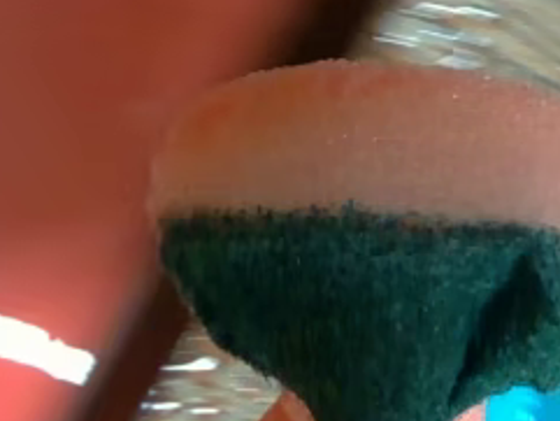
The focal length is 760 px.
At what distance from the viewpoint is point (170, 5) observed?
0.169m

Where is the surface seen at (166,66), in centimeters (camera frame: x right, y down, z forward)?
(-2.5, -3.3, 17.5)

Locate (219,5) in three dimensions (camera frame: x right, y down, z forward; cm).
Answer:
(-1.3, -4.6, 17.1)

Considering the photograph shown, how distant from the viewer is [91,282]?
19.7cm

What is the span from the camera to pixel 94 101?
0.177 metres

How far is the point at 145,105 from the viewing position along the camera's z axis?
17.9 cm

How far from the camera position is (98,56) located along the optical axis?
172mm

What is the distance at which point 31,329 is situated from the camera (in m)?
0.200

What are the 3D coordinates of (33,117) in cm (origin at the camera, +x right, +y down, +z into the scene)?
(-5.4, -2.1, 17.6)

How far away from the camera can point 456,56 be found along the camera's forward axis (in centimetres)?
19.0

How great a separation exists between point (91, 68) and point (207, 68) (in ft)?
0.083

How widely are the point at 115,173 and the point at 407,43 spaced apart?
7.8 centimetres

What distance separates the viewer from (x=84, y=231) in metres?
0.191

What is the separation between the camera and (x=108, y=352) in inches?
8.18
